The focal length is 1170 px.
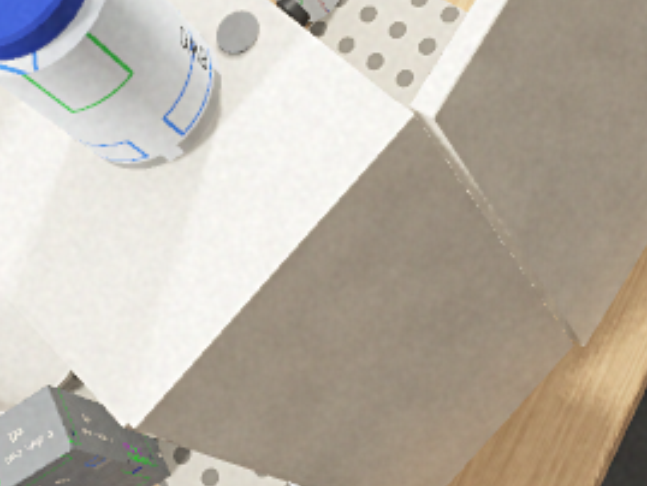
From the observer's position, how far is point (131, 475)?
1.00 m

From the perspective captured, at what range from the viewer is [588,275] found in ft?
2.82

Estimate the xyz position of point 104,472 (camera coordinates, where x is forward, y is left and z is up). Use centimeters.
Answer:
(97.1, 18.1, -19.1)

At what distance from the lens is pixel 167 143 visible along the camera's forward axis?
1.872ft

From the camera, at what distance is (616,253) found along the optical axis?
0.89 metres

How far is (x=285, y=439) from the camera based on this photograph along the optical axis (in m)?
0.68

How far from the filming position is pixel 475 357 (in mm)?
808

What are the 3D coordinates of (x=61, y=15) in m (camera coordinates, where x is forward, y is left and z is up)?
(0.481, 0.104, 0.090)

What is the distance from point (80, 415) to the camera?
0.95 meters

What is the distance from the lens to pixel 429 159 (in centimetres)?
58.7

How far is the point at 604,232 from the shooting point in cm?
84.3
